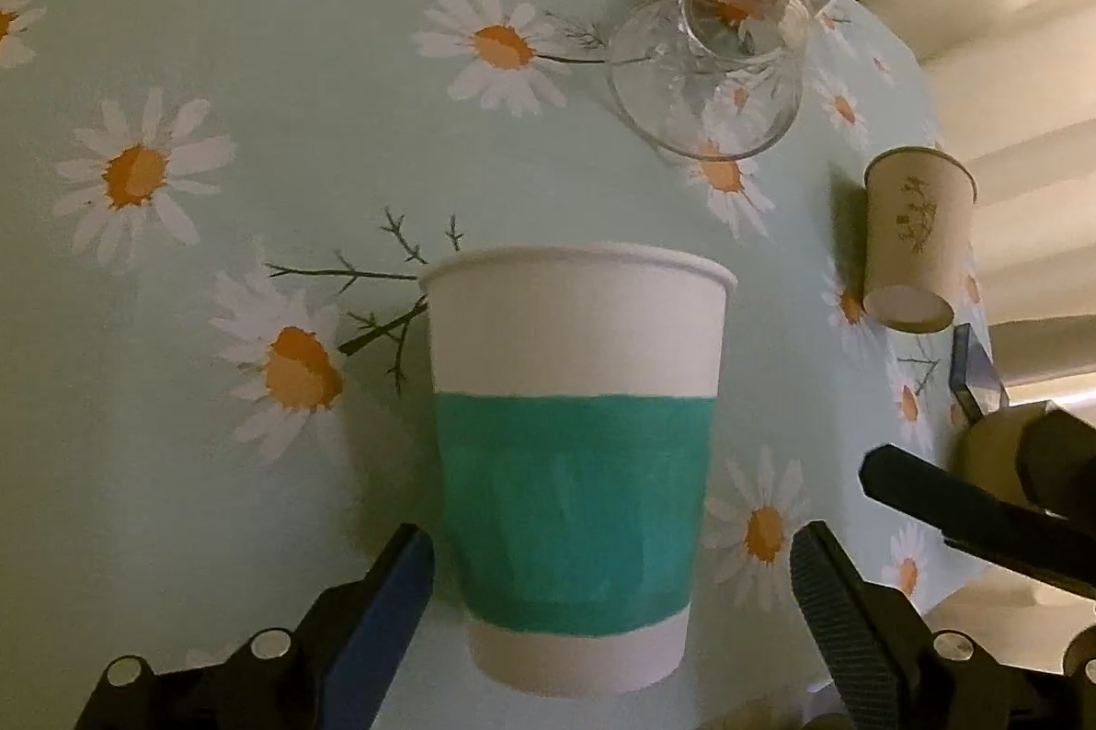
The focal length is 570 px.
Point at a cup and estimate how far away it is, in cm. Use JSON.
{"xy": [575, 365], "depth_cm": 10.0}
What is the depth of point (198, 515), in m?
0.11
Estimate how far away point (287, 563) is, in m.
0.12
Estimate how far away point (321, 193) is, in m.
0.14
